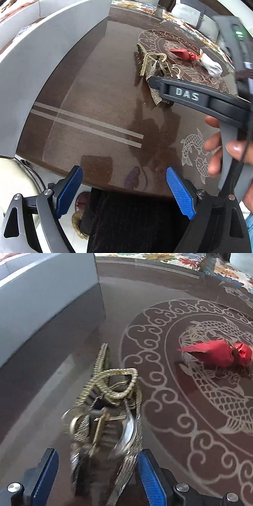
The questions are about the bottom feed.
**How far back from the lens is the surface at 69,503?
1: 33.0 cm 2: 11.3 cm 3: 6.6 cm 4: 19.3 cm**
2

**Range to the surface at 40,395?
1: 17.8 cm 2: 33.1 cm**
1

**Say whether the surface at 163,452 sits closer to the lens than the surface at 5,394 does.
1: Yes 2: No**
1

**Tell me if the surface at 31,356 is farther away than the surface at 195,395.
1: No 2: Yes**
2

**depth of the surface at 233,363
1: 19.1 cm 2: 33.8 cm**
1

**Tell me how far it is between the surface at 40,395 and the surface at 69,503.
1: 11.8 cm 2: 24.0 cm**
1

